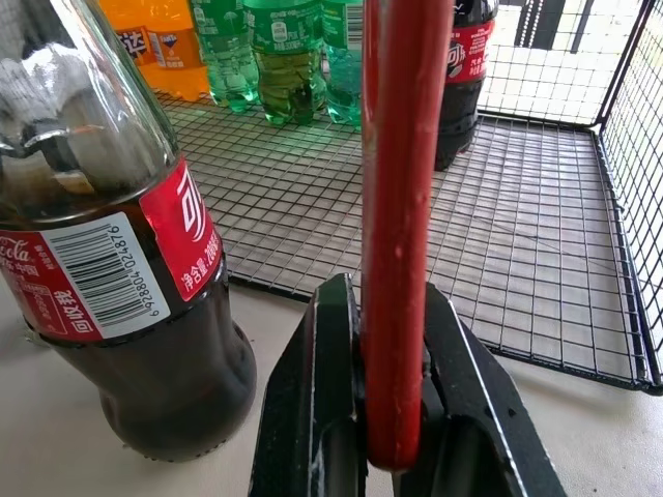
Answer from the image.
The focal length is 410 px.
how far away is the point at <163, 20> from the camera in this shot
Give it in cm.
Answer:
Estimated at 35.2 centimeters.
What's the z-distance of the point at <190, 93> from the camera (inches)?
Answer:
About 15.3 inches.
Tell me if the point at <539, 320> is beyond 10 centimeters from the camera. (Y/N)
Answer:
Y.
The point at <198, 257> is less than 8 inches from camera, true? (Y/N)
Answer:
Y.
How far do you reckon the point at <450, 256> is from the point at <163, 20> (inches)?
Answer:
I get 12.6 inches.
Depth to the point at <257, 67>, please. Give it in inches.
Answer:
It's roughly 12.7 inches from the lens.
